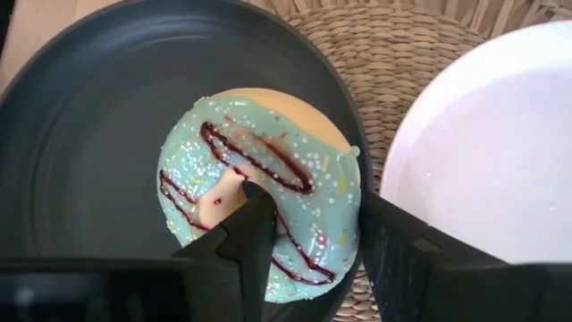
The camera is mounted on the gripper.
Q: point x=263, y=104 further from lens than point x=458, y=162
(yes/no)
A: no
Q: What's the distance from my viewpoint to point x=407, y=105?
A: 16.3 cm
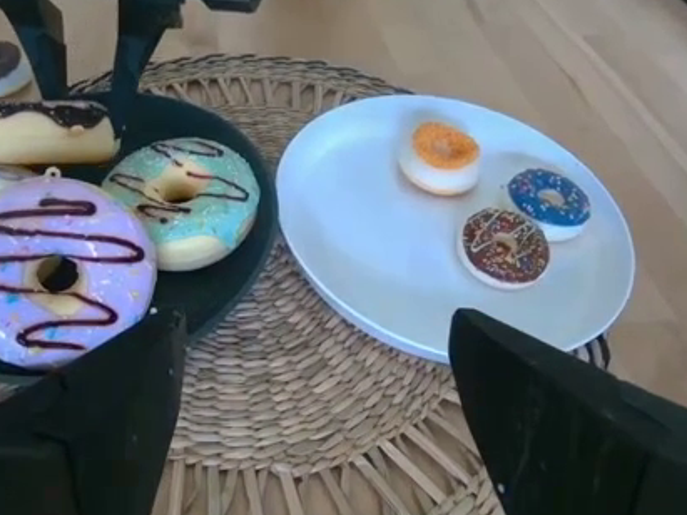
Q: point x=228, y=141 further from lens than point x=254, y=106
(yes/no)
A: no
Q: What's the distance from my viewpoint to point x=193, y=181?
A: 27.5 cm
